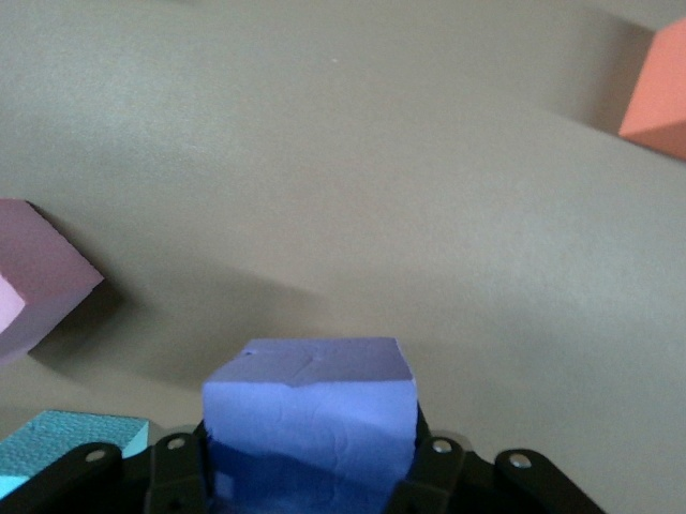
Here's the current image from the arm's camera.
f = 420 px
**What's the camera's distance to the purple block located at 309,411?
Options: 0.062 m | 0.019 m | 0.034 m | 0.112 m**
0.112 m

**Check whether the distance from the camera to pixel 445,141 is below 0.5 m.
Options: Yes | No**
Yes

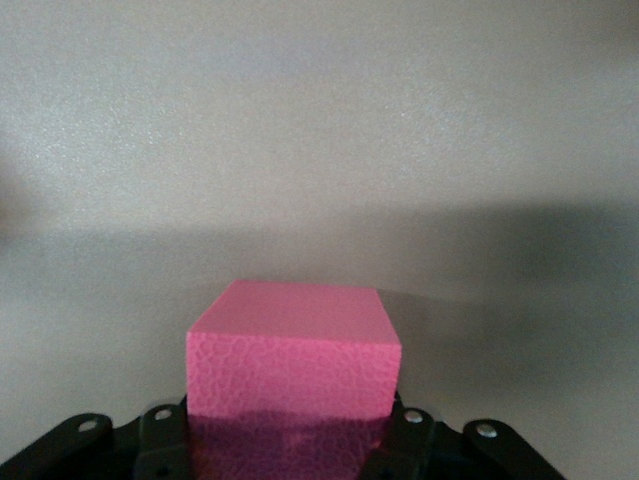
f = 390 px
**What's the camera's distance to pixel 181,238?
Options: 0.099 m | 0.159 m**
0.159 m

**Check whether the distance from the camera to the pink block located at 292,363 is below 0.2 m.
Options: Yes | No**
Yes

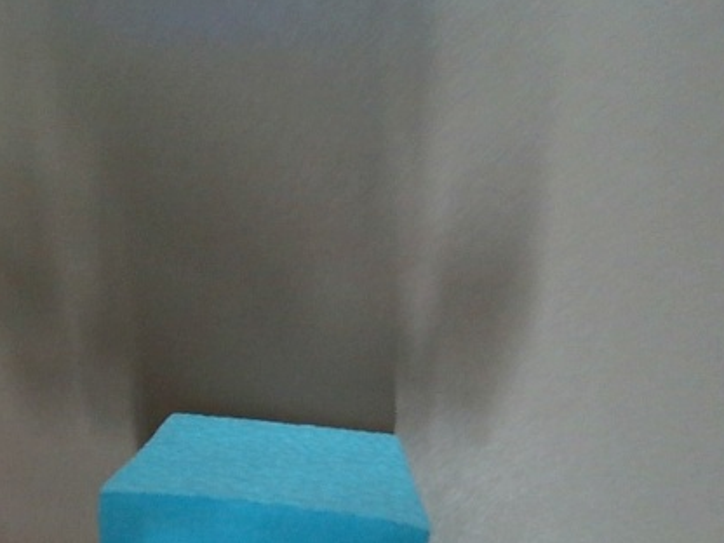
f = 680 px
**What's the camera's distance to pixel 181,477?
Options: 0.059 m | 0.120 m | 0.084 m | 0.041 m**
0.120 m

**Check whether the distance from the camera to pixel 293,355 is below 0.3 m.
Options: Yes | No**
Yes

